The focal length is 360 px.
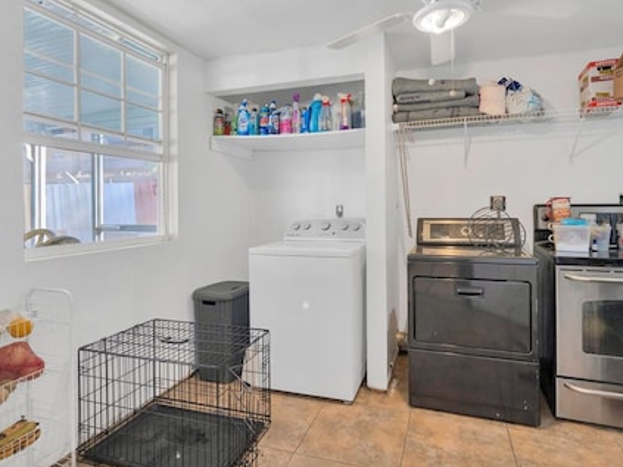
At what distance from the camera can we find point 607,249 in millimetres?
2122

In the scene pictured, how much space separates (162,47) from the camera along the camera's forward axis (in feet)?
7.96

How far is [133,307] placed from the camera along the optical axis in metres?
2.26

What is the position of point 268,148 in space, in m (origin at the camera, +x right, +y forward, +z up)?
(-0.38, 3.25, 0.80)

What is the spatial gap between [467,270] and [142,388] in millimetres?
2110

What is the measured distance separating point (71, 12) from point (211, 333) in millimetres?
2105

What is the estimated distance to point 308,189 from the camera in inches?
128

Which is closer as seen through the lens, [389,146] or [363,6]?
[363,6]

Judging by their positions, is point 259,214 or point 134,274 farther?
point 259,214

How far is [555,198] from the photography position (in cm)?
248

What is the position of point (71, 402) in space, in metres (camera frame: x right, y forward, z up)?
(-1.11, 1.80, -0.78)

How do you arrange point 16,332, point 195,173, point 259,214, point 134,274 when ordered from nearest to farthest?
point 16,332, point 134,274, point 195,173, point 259,214

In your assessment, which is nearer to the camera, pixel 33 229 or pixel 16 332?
pixel 16 332

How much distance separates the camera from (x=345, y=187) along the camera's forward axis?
10.2 ft

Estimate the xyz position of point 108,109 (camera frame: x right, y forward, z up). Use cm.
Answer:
(-121, 217, 76)

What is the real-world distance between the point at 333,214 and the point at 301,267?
3.11 feet

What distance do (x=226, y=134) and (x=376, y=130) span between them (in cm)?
124

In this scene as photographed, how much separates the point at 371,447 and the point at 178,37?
2.79 m

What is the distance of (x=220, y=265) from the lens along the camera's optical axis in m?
2.99

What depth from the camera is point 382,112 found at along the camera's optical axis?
7.63ft

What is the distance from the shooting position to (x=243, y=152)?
10.6 feet

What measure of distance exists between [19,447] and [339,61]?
102 inches

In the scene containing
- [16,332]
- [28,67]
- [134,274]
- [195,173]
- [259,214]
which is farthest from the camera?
[259,214]
